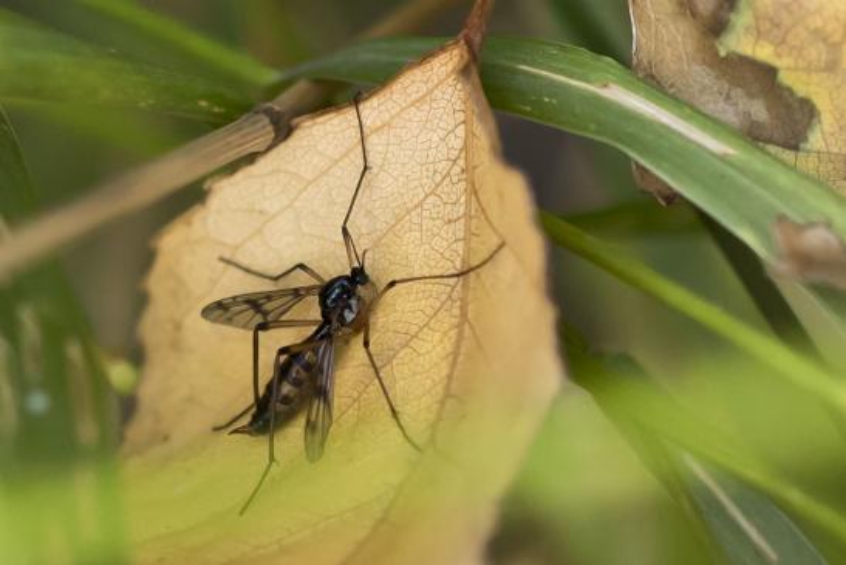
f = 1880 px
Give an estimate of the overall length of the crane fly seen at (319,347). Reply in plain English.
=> Estimated 26 mm.
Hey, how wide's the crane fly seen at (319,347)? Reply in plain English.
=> Approximately 15 mm.
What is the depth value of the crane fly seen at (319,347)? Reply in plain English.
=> It's about 115 mm away.
